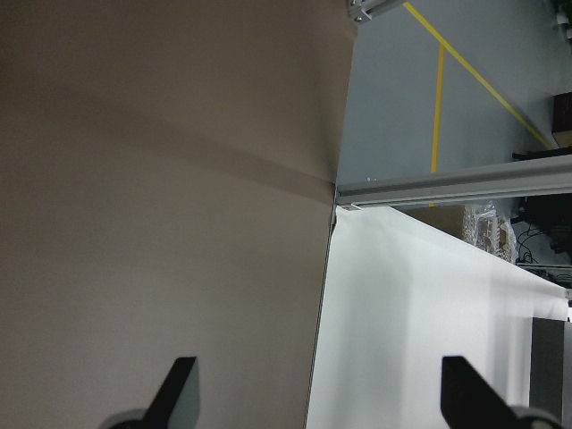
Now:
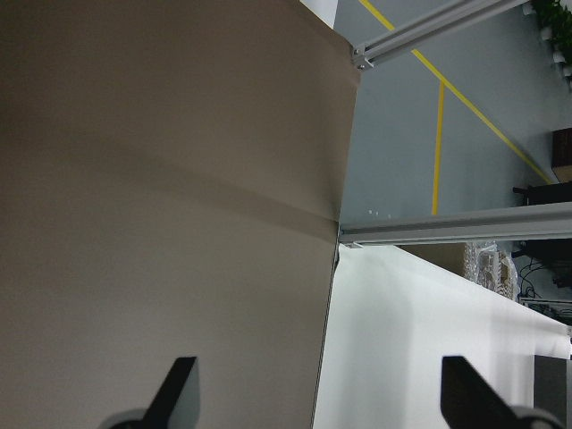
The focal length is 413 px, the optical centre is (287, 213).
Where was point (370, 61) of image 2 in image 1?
[367, 12]
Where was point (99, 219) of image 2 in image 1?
[79, 179]
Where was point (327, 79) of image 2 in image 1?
[322, 32]
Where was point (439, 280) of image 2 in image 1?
[438, 243]
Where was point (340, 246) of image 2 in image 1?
[338, 208]
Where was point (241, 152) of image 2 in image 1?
[231, 109]
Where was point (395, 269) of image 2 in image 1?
[394, 232]
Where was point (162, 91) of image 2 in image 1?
[143, 42]
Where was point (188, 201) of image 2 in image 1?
[175, 161]
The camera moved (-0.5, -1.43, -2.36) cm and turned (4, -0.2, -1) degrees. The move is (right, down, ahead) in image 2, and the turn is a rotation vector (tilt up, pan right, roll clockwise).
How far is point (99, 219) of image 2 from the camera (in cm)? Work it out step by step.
In image 1: (79, 179)
Lens distortion: small
With the camera's turn undone = (79, 179) rotated by (-4, 0.2, 1) degrees = (82, 204)
Parallax in x = 82 - 99 = -17 px
Pixels from centre = 82 - 287 = -205 px
Depth = (focal length · move right - pixels from centre · move ahead) / parallax = (413 · (-0.5) - (-205) · (-2.36)) / (-17) = (-206.5 - 483.8) / (-17) = -690.3 / (-17) = 40.6 cm
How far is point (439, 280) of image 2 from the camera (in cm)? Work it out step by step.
In image 1: (438, 243)
Lens distortion: small
With the camera's turn undone = (438, 243) rotated by (-4, 0.2, 1) degrees = (440, 275)
Parallax in y = 275 - 280 = -5 px, too small to triangulate
Estimated depth ≈ 88.5 cm
